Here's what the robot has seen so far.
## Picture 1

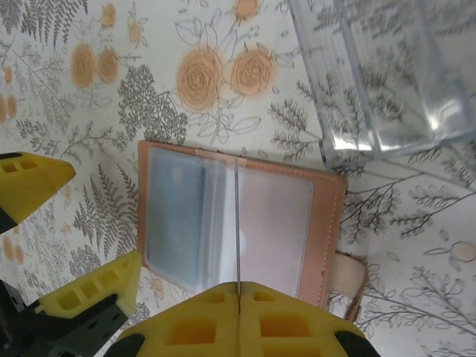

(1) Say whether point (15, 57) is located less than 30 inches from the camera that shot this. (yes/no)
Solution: Yes.
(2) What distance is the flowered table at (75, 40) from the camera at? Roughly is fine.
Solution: 11 inches, roughly.
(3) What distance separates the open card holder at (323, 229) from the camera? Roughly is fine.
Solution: Approximately 6 inches.
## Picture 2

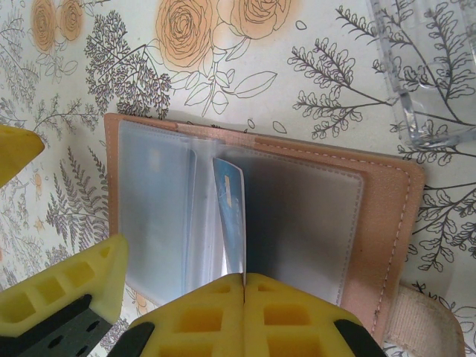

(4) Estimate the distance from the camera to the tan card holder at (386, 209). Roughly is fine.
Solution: That's 4 inches.
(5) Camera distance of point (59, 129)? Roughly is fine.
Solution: About 9 inches.
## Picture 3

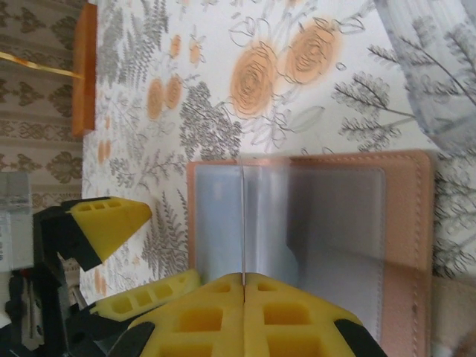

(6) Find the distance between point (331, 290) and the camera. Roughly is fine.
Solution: 5 inches.
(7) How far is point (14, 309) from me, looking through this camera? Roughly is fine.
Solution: Around 6 inches.
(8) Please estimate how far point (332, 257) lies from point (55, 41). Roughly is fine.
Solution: I'd say 28 inches.
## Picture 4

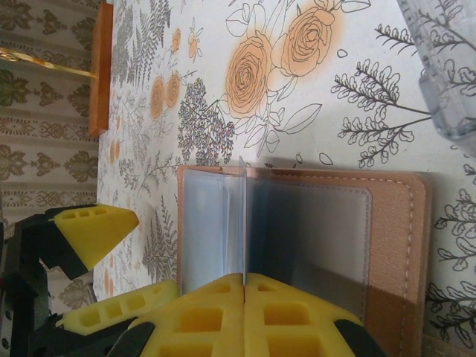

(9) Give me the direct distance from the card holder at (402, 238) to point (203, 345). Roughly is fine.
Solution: ~2 inches
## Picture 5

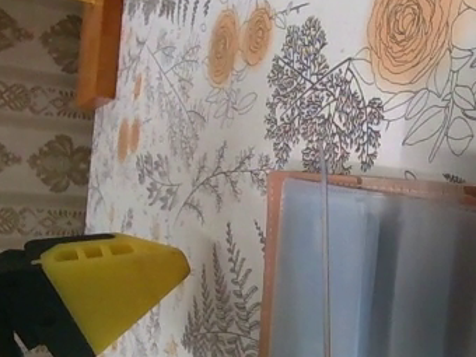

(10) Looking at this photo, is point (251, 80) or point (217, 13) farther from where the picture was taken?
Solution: Point (217, 13) is the farther one.
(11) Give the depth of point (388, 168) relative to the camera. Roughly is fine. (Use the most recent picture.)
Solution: Roughly 6 inches from the viewpoint.
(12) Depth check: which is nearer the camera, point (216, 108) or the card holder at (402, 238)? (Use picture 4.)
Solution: Looks like the card holder at (402, 238).
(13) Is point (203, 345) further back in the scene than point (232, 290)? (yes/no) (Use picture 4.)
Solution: No.
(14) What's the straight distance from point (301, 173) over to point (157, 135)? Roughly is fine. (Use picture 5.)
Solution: ~8 inches
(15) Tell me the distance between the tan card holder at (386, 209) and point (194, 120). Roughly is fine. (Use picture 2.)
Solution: About 4 inches apart.
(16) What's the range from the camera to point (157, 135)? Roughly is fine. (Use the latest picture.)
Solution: The depth is 15 inches.
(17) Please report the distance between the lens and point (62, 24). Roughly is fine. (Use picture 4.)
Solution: The camera is 23 inches from point (62, 24).
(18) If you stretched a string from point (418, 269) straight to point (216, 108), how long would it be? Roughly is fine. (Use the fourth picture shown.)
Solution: They're about 5 inches apart.
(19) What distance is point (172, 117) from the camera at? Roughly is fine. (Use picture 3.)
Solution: 10 inches.
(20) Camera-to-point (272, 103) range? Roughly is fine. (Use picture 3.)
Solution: Somewhere near 6 inches.
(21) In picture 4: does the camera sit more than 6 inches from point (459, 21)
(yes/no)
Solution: No.
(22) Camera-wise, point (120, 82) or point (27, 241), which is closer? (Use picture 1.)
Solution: Going with point (120, 82).
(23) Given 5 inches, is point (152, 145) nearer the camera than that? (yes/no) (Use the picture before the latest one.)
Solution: No.
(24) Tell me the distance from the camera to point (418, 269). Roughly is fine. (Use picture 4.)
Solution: That's 3 inches.
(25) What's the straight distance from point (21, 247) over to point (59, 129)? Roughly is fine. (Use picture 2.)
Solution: Just about 7 inches.
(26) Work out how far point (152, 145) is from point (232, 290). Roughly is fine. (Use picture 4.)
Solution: My estimate is 9 inches.
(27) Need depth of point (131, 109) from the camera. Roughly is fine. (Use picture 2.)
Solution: It's roughly 7 inches from the lens.
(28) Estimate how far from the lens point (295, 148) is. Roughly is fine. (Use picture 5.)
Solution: Maybe 8 inches.
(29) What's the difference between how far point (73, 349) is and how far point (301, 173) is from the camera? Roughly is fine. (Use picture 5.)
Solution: Something like 3 inches.
